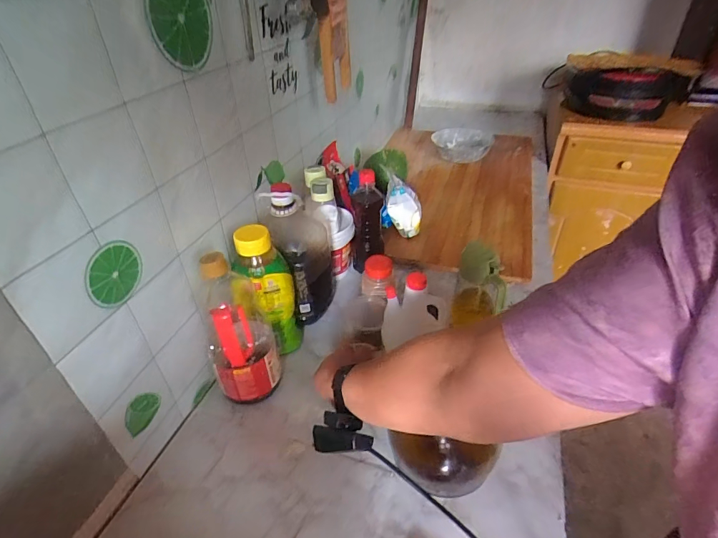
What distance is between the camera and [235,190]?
70.1 cm

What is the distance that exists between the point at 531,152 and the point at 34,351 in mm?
1486

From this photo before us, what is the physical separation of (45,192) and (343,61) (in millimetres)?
691

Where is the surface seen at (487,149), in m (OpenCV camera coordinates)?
(0.449, -0.417, 1.440)

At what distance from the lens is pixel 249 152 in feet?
2.352

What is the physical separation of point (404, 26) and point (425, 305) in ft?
4.575

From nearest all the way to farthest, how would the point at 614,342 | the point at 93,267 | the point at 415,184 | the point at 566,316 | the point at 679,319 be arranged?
the point at 679,319 → the point at 614,342 → the point at 566,316 → the point at 93,267 → the point at 415,184

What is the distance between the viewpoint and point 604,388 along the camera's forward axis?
0.236m

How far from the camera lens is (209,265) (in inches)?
21.53

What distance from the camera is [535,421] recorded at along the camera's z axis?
281mm

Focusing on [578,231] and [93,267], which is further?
[578,231]

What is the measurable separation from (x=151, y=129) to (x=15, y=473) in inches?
15.49

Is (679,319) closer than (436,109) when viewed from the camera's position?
Yes

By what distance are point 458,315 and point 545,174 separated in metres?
0.895

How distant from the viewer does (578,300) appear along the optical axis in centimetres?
23.2

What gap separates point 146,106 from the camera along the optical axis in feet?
1.596

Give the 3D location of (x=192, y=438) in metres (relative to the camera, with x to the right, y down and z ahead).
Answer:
(-0.255, 0.259, 0.629)

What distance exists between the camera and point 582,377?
0.240m

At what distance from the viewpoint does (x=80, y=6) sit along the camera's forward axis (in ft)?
1.302

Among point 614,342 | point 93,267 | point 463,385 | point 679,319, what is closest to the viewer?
point 679,319

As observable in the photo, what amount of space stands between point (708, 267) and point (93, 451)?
59.2cm

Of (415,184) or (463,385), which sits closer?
(463,385)

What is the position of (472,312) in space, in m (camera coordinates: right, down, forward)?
(0.215, 0.082, 0.781)
